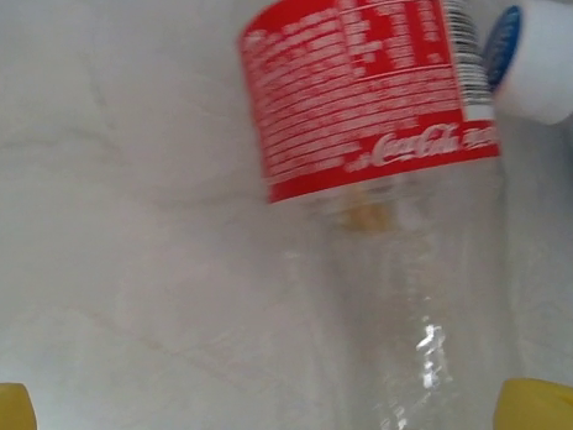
depth at pixel [355, 46]:
10.7 centimetres
pixel [157, 226] camera depth:
16.5 centimetres
pixel [329, 350] depth value:
16.6 centimetres
